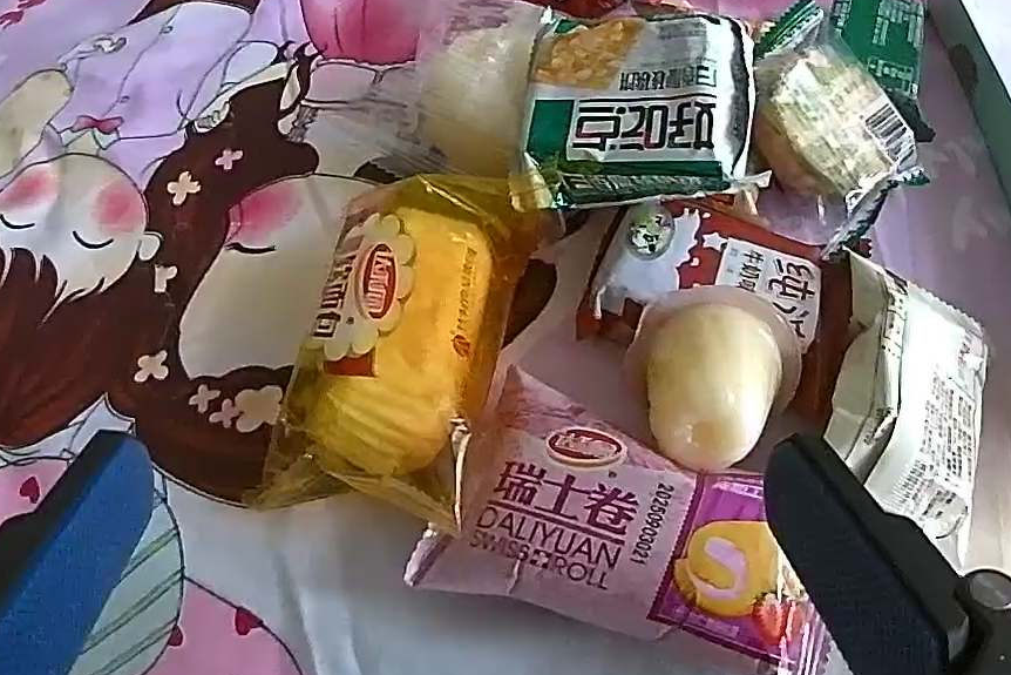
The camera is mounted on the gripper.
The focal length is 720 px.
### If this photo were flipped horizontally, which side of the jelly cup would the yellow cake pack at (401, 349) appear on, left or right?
right

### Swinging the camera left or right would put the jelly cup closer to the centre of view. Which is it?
right

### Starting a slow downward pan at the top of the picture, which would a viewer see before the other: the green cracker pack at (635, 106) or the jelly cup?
the green cracker pack

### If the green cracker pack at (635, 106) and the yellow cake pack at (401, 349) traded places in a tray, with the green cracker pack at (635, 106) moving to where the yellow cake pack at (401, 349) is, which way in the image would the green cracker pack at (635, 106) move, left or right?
left

